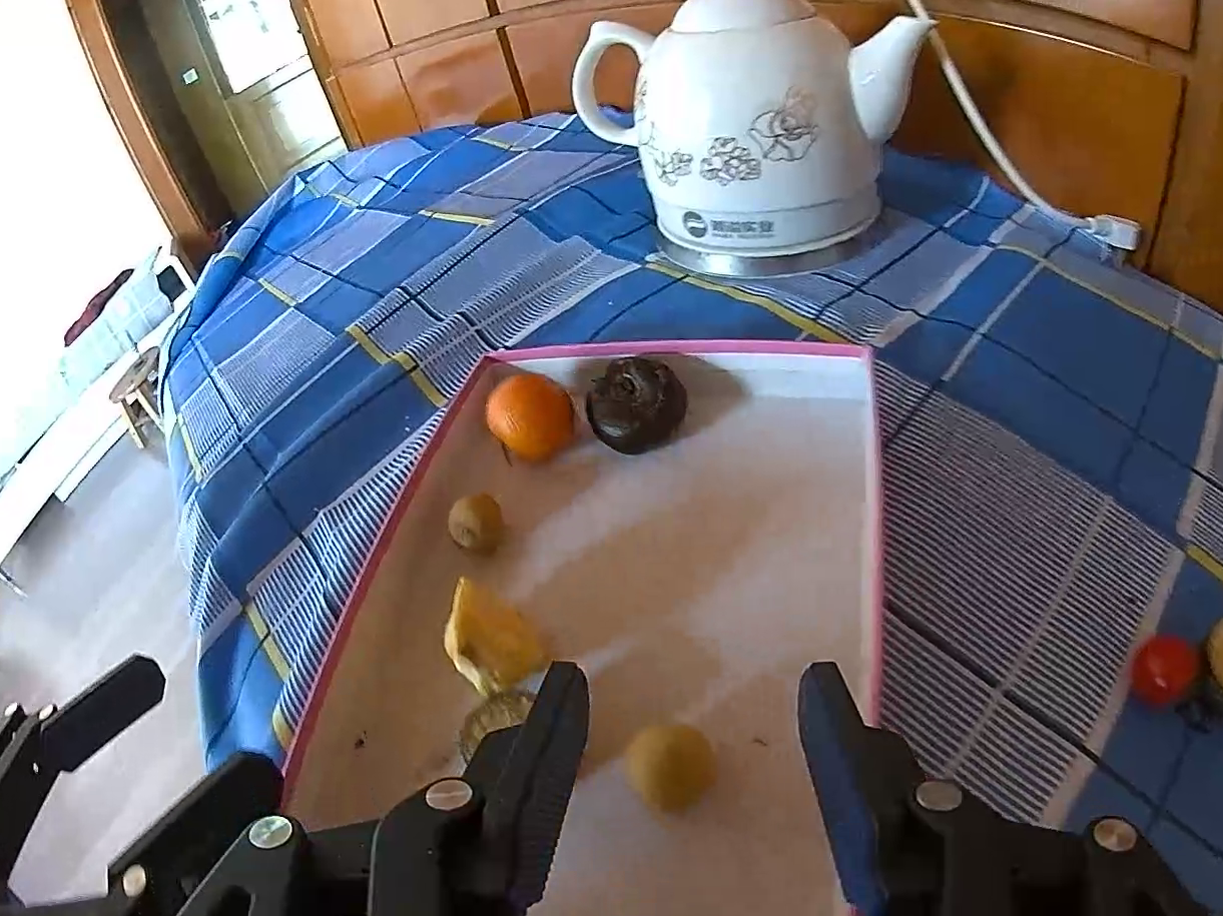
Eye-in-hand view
Prompt: Looking at the dark fruit at (635,403) and the small red tomato at (1164,670), which would measure shorter in length if you took a ruler to it?
Response: small red tomato

Prompt: Seen in the photo, is the small red tomato at (1164,670) positioned left or right of the dark fruit at (635,403)?
Response: right

Prompt: Given that the small red tomato at (1164,670) won't move, must the orange at (530,407) go left or right to reach it?
Response: right

Prompt: Relative to the dark fruit at (635,403), is the small red tomato at (1164,670) up or down in the image?
Response: down

